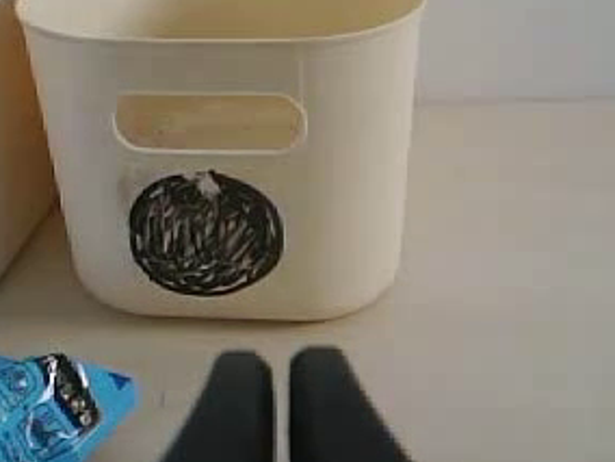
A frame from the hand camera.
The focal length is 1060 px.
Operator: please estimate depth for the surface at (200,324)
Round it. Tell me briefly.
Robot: The surface at (200,324) lies at roughly 20 in from the camera.
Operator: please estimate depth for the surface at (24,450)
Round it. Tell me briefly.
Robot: The surface at (24,450) lies at roughly 14 in from the camera.
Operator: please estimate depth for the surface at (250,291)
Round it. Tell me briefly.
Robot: The surface at (250,291) lies at roughly 19 in from the camera.
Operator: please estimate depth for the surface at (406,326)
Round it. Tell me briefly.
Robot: The surface at (406,326) lies at roughly 19 in from the camera.
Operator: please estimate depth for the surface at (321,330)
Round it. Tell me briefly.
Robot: The surface at (321,330) lies at roughly 19 in from the camera.
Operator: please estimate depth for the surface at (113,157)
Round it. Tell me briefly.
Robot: The surface at (113,157) lies at roughly 18 in from the camera.
